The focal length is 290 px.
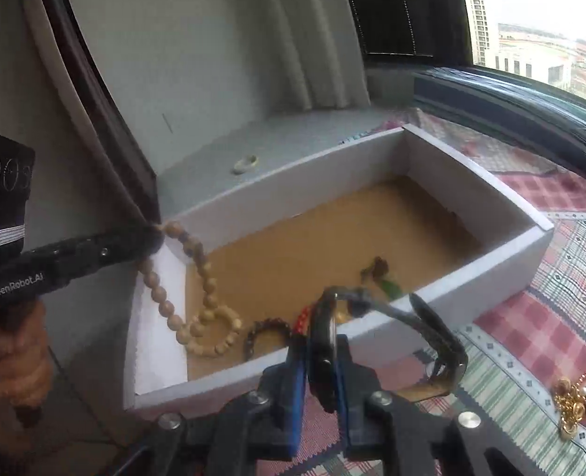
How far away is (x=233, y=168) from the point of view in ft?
2.439

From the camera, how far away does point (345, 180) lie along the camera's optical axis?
1.532ft

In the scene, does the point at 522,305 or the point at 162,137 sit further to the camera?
the point at 162,137

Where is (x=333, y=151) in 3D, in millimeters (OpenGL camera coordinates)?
(61, 135, -430)

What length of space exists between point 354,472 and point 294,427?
0.217 m

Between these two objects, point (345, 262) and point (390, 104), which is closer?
point (345, 262)

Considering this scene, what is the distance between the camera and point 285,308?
358mm

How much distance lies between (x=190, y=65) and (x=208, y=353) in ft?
3.106

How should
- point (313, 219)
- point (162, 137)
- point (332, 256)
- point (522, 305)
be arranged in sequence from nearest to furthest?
point (522, 305), point (332, 256), point (313, 219), point (162, 137)

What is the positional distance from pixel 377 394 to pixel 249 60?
111.2 centimetres

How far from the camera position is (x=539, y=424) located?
0.152 metres

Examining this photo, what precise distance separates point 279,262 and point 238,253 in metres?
0.085

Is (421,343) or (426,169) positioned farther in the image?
(426,169)

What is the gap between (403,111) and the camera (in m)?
0.662

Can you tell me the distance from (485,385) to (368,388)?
0.232 meters

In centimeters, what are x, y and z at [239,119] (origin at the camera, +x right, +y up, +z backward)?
(-20.9, 45.4, -102.8)

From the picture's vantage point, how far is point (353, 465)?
200mm

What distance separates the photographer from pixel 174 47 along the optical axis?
77.9 centimetres

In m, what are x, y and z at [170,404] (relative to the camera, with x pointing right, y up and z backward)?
(-0.115, -0.146, -0.211)

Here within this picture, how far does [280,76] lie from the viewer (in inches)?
38.89

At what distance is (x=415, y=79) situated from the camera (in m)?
0.644

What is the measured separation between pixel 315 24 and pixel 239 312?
807 millimetres

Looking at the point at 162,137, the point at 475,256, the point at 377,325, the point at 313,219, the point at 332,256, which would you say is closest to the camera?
the point at 377,325
